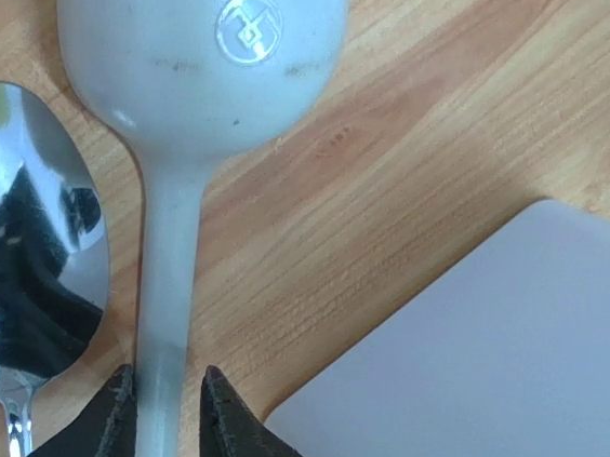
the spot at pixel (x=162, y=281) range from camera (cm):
13
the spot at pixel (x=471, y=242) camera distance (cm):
17
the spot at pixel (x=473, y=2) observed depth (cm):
15
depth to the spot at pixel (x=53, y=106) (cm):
12
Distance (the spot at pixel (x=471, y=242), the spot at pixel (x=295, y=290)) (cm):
4
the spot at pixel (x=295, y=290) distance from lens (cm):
16
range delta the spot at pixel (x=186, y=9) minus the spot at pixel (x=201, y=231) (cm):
-4
